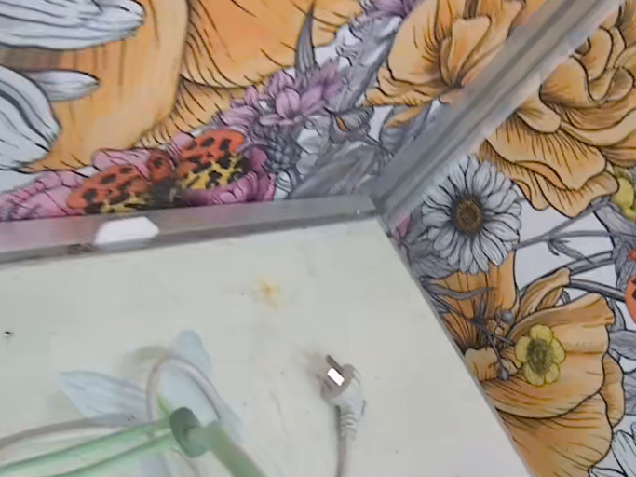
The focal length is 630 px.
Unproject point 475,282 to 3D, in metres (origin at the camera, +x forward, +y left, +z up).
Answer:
(0.713, -0.184, -0.050)

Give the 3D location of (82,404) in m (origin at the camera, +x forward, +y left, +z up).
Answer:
(0.385, 0.139, -0.095)

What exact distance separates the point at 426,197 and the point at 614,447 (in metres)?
0.336

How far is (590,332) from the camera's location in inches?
24.67

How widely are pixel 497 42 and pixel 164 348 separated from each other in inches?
16.33

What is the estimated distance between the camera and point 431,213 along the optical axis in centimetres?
74.6

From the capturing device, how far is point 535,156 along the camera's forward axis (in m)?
0.655

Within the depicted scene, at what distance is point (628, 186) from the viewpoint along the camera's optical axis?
0.594 m

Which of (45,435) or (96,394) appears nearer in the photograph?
(45,435)

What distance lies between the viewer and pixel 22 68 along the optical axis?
0.366 meters

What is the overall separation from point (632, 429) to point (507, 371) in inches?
5.77

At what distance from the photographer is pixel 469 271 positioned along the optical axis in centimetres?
71.7

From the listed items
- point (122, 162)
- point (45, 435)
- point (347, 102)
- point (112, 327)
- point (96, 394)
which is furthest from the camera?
point (347, 102)

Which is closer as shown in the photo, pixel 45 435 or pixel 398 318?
pixel 45 435

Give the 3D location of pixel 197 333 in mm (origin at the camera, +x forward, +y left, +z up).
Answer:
(466, 85, -67)

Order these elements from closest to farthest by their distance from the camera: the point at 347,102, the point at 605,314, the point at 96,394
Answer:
the point at 96,394 → the point at 347,102 → the point at 605,314

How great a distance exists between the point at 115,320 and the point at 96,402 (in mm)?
60

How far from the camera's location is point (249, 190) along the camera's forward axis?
60.6cm

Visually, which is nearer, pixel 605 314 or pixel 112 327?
pixel 112 327

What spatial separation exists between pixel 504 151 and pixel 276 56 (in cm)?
31.6

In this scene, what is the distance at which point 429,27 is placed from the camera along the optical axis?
538 millimetres

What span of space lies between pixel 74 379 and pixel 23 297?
57 millimetres

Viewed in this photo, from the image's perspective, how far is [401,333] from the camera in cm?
60.7
